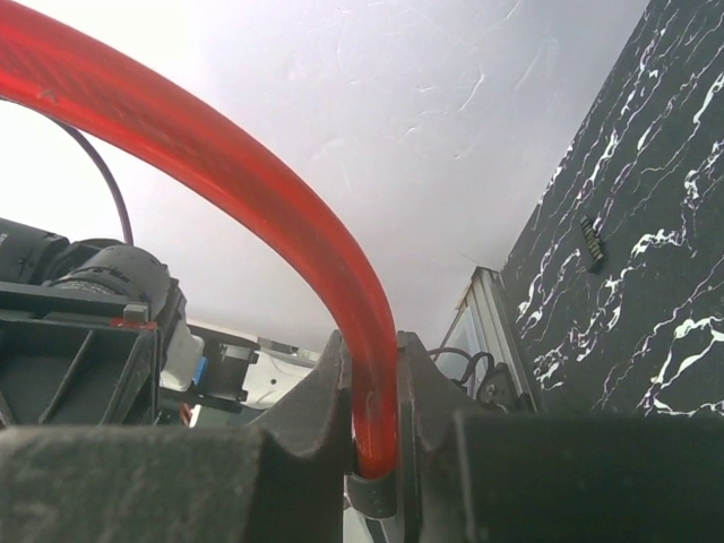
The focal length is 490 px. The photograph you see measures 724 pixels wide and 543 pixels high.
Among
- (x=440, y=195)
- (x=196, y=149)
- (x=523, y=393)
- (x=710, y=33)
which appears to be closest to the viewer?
(x=196, y=149)

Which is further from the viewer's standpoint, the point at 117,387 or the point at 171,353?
the point at 171,353

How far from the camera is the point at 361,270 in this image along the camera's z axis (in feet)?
0.324

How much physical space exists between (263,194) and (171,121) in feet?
0.058

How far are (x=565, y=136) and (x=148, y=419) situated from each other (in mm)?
684

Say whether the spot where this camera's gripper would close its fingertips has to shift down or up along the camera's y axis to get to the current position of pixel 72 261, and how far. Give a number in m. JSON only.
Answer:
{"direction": "up", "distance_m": 0.027}

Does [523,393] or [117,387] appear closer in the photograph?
[117,387]

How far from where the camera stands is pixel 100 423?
196 millimetres

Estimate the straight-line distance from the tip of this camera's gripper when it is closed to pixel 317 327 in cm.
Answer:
79.0

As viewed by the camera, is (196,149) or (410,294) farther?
(410,294)

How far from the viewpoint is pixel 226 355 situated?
1.981 feet

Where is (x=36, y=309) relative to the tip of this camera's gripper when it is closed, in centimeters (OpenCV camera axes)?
(-15.9, -0.3, 8.8)

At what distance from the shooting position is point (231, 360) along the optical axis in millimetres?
602

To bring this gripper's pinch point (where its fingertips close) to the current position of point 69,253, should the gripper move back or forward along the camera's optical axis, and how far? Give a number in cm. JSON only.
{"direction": "forward", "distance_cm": 17.1}

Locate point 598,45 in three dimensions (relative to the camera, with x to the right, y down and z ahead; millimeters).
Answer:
(321, -306, 647)

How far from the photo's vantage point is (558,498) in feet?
0.098

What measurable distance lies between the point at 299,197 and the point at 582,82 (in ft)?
2.344

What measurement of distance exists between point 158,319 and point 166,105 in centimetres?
29.3

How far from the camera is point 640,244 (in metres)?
0.463

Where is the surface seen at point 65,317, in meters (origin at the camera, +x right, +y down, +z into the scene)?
(-0.138, 0.021, 0.234)

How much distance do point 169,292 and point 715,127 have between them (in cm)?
47.2

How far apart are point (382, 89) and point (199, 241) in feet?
1.294

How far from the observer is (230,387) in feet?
1.939

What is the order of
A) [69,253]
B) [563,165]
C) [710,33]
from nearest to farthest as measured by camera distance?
1. [69,253]
2. [710,33]
3. [563,165]

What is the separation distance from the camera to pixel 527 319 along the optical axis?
64.2 cm

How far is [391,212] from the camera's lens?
2.620 feet

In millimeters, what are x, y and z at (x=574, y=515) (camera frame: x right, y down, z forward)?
(13, 15, 29)
